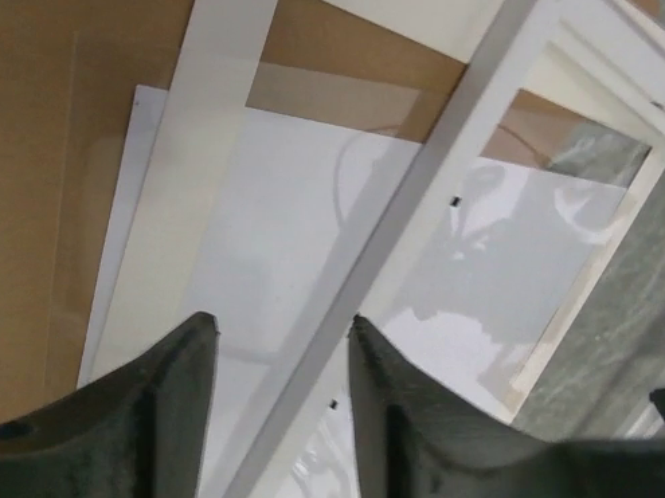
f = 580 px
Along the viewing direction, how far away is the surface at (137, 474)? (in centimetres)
7.6

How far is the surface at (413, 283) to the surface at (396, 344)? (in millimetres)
37

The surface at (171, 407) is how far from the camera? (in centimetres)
9.3

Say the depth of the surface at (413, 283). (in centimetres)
28.1

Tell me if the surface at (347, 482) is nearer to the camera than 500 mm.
Yes.

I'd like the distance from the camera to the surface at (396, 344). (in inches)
11.8

